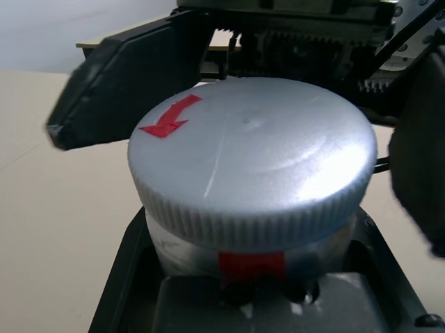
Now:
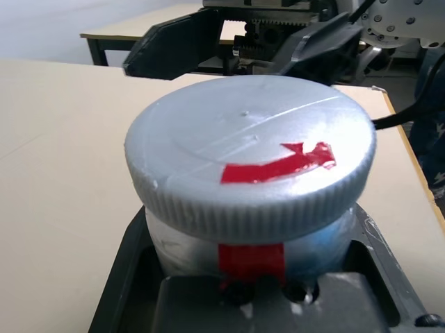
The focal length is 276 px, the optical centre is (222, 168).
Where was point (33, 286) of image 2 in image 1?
[30, 299]
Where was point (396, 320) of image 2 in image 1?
on the gripper
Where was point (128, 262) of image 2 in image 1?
on the gripper
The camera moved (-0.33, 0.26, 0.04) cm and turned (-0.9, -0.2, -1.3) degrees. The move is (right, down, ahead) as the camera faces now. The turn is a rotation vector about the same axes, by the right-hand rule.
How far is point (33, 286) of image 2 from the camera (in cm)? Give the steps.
Same point in image 1: (30, 299)
Lens distortion: small
With the camera's turn undone = (30, 299) rotated by (0.9, 0.2, 1.3) degrees = (30, 289)
Shift in x = 30 - 33 = -3 px, too small to triangulate
Depth by eye ≈ 23.7 cm
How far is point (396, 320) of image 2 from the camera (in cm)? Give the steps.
Same point in image 1: it moves with the camera, so can't triangulate
Depth by eye ≈ 6.2 cm
